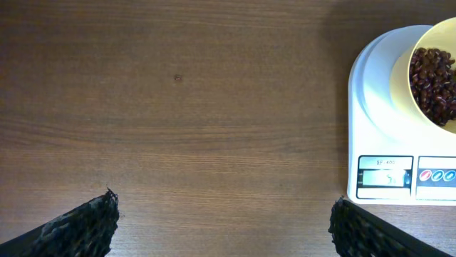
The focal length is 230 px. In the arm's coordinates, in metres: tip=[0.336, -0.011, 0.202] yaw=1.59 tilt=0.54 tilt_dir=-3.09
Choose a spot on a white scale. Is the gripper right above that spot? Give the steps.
White scale: pixel (401, 160)
Spot straight below the gripper: (230, 167)
Error right in the picture ≈ 0.212 m
Error up in the picture ≈ 0.012 m
Picture right, in the arm's axes = (cos(yaw), sin(yaw)) = (cos(1.59), sin(1.59)) = (-0.019, 1.000)
Picture up, in the arm's axes = (-sin(yaw), cos(yaw)) = (-1.000, -0.019)
Move = error right · picture right + error up · picture up = 0.212 · (-0.019, 1.000) + 0.012 · (-1.000, -0.019) = (-0.016, 0.212) m
Target = tip + move = (0.336, -0.011) + (-0.016, 0.212) = (0.320, 0.201) m
Distance to move = √((-0.016)² + 0.212²) = 0.213 m
Lined up (within 0.02 m)? 0.213 ≥ 0.02, so no
